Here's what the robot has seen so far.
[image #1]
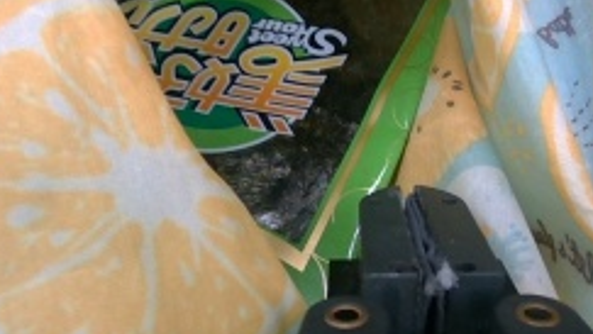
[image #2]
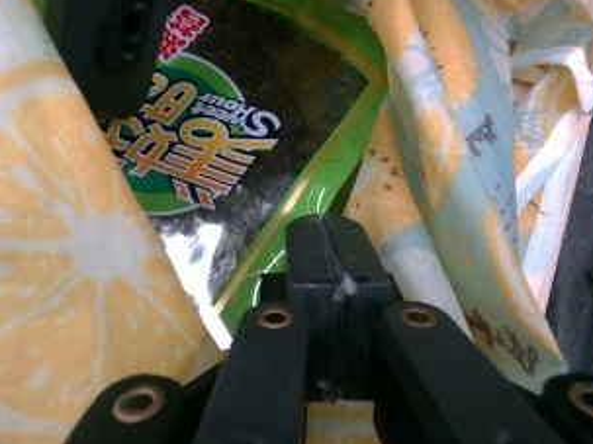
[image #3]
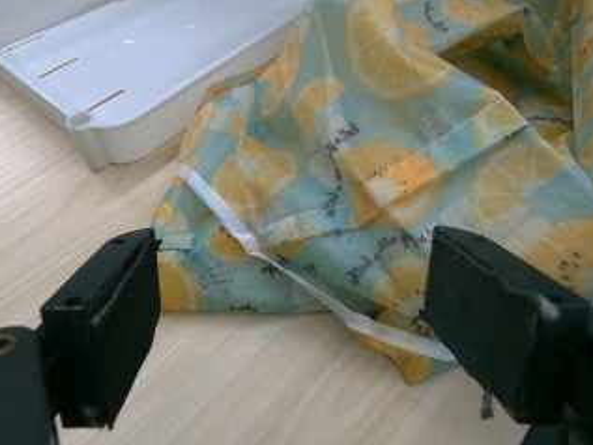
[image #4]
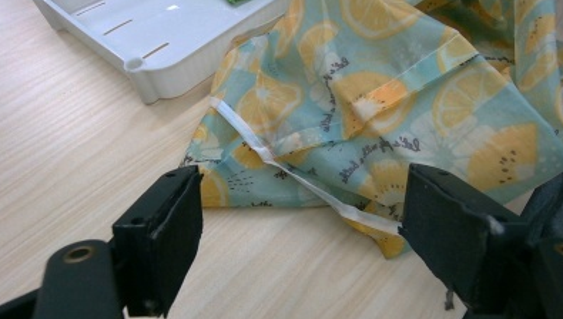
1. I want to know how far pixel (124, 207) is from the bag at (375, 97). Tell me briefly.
17.6 cm or so.
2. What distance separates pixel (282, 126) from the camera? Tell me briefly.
It's roughly 18.5 cm from the lens.
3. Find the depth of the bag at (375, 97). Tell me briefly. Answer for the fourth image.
The depth is 14.8 cm.
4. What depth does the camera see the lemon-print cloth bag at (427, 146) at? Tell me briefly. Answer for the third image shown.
Its depth is about 15.3 cm.
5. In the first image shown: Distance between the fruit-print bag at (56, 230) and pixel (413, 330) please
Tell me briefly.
Looks like 6.4 cm.
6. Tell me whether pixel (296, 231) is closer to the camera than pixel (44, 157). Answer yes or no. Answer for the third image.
yes
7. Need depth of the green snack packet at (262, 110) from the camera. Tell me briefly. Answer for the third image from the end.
Its depth is about 14.7 cm.
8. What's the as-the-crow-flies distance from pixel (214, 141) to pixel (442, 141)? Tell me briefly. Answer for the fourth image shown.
Straight line: 13.9 cm.
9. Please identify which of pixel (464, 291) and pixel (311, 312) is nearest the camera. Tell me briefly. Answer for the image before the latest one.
Pixel (464, 291) is in front.
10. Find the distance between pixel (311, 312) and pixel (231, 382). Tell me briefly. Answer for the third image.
roughly 5.2 cm
